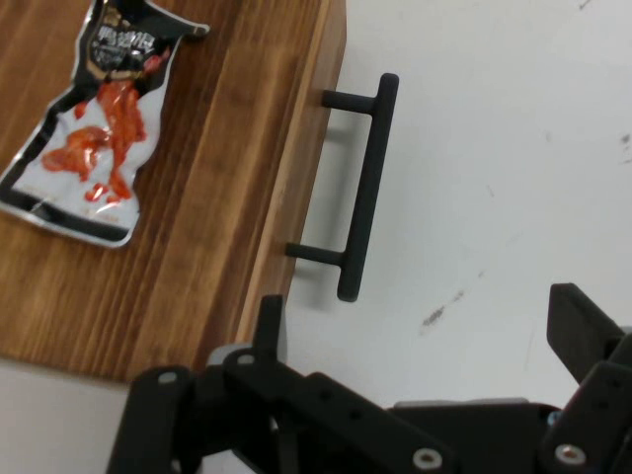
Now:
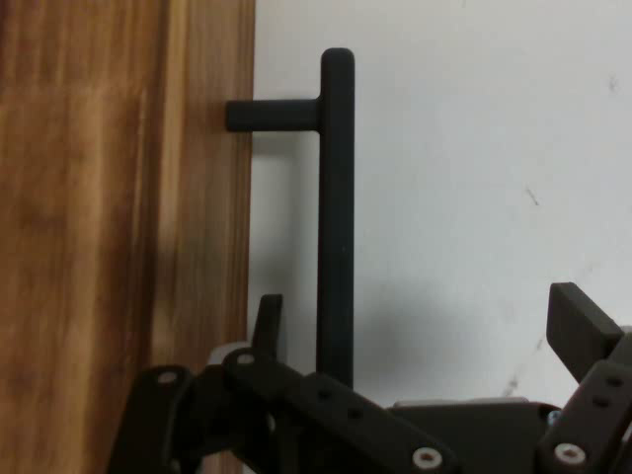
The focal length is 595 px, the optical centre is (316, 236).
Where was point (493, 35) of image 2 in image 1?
[479, 100]
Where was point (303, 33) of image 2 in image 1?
[368, 77]
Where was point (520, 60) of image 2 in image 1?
[492, 116]
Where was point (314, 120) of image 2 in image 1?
[370, 109]
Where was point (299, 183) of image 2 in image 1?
[348, 157]
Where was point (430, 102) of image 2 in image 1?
[435, 128]
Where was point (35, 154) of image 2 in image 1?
[241, 74]
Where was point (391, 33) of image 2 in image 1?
[419, 87]
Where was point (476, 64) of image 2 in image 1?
[466, 114]
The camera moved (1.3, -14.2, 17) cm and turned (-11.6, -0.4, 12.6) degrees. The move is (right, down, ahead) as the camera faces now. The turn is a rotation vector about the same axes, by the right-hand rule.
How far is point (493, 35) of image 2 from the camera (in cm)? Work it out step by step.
In image 1: (479, 100)
Lens distortion: small
Without the rotation = (479, 100) rotated by (11.6, 0.4, -12.6) degrees = (446, -71)
Shift in y = -71 - 35 = -106 px
Pixels from centre = -71 - 236 = -307 px
Depth = (focal length * move down - pixels from centre * move ahead) / shift = (595 * (-14.2) - (-307) * 17) / (-106) = (-8449 - (-5219)) / (-106) = -3230 / (-106) = 30.5 cm
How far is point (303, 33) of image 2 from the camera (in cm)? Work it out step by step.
In image 1: (368, 77)
Lens distortion: small
Without the rotation = (368, 77) rotated by (11.6, 0.4, -12.6) degrees = (324, -70)
Shift in y = -70 - 33 = -103 px
Pixels from centre = -70 - 236 = -306 px
Depth = (focal length * move down - pixels from centre * move ahead) / shift = (595 * (-14.2) - (-306) * 17) / (-103) = (-8449 - (-5202)) / (-103) = -3247 / (-103) = 31.5 cm
